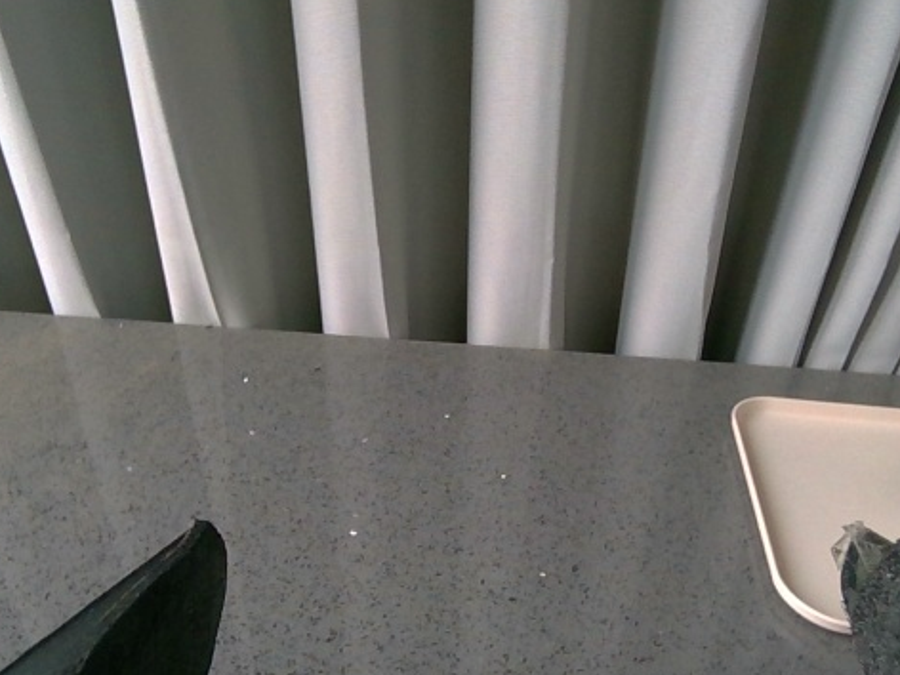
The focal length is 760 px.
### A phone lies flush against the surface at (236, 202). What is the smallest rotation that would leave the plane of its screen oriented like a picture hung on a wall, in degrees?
4°

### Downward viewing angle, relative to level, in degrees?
27°

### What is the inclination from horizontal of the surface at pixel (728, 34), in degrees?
82°

